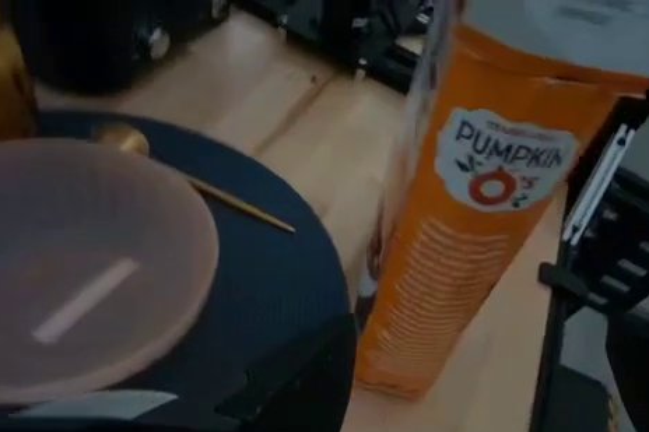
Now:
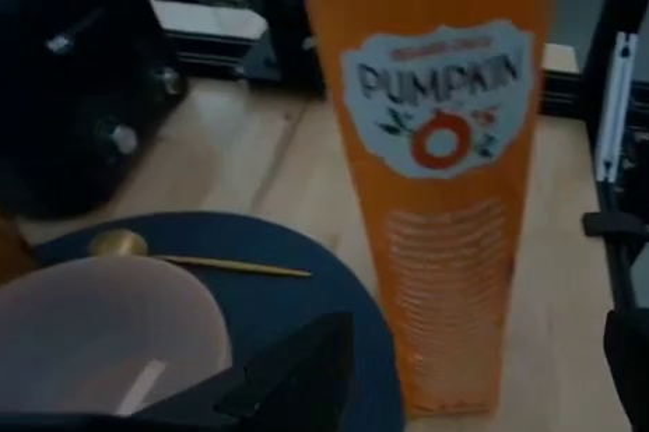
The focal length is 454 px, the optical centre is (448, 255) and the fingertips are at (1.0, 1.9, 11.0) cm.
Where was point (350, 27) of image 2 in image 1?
[470, 98]
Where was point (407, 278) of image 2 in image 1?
[413, 270]
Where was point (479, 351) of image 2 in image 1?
[437, 348]
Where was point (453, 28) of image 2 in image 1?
[537, 126]
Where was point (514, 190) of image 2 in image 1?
[520, 235]
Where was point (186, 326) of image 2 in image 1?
[176, 241]
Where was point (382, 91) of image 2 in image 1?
[470, 141]
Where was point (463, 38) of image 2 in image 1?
[540, 133]
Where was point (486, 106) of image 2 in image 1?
[531, 176]
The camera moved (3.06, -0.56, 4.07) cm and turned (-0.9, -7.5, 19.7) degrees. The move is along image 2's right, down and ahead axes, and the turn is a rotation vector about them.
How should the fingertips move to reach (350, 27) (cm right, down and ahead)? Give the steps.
Match in image 1: (470, 98)
Lens distortion: small
Corrected for the turn = (470, 98) rotated by (0.9, 7.5, -19.7) degrees = (473, 81)
Parallax in x = 473 − 350 = 123 px
Pixels from centre = 473 − 448 = 25 px
Depth = (focal length × move right − pixels from centre × move ahead) ÷ parallax = (454 × 3.06 − 25 × 4.07) ÷ 123 = (1389.24 − 101.75) ÷ 123 = 1287.49 ÷ 123 = 10.5 cm
Right of the camera = (x − centre x) × depth ÷ focal length = (350 − 448) × 10.5 ÷ 454 = -2.3 cm
Down from the camera = (y − centre y) × depth ÷ focal length = (27 − 255) × 10.5 ÷ 454 = -5.3 cm
Offset = (right, down, depth) − fingertips = (-2.3, -5.3, 10.5) − (1.0, 1.9, 11.0) = (-3.3, -7.2, -0.5) cm
Between the fingers? no
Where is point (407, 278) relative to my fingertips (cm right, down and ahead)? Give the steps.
Match in image 1: (413, 270)
Lens distortion: small
Corrected for the turn = (413, 270) rotated by (0.9, 7.5, -19.7) degrees = (477, 264)
Parallax in x = 477 − 407 = 70 px
Pixels from centre = 477 − 448 = 29 px
Depth = (focal length × move right − pixels from centre × move ahead) ÷ parallax = (454 × 3.06 − 29 × 4.07) ÷ 70 = (1389.24 − 118.03) ÷ 70 = 1271.21 ÷ 70 = 18.2 cm
Right of the camera = (x − centre x) × depth ÷ focal length = (407 − 448) × 18.2 ÷ 454 = -1.6 cm
Down from the camera = (y − centre y) × depth ÷ focal length = (278 − 255) × 18.2 ÷ 454 = 0.9 cm
Offset = (right, down, depth) − fingertips = (-1.6, 0.9, 18.2) − (1.0, 1.9, 11.0) = (-2.6, -1.0, 7.2) cm
Between the fingers? no
